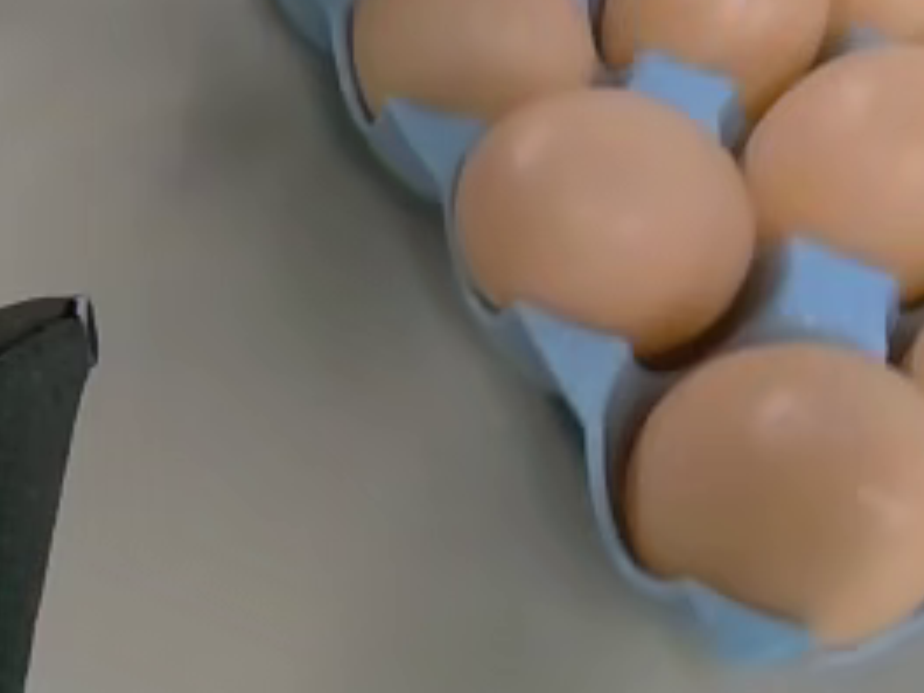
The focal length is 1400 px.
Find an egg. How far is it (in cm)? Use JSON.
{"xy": [796, 488], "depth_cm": 17.5}
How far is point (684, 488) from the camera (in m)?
0.180
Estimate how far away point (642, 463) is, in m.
0.185
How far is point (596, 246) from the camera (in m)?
0.200
